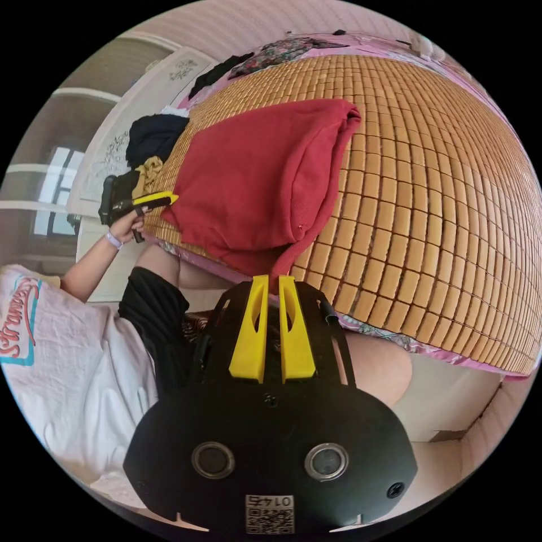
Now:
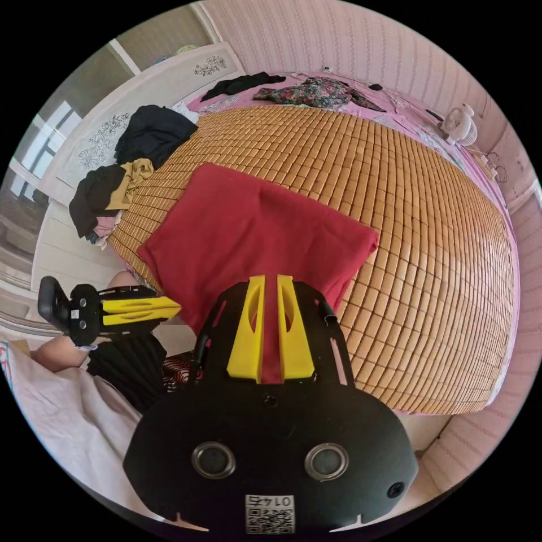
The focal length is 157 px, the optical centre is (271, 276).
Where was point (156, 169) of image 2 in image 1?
[164, 161]
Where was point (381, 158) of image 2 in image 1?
[345, 75]
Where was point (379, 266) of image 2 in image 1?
[356, 147]
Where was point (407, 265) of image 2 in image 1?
[392, 141]
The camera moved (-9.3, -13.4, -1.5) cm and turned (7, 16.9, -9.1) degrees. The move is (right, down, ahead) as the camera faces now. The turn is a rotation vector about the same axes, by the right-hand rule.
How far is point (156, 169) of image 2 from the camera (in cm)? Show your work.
Match in image 1: (164, 161)
Lens distortion: too large to triangulate
Depth ~ 45.6 cm
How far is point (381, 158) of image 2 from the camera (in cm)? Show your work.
Match in image 1: (345, 75)
Lens distortion: too large to triangulate
Depth ~ 28.5 cm
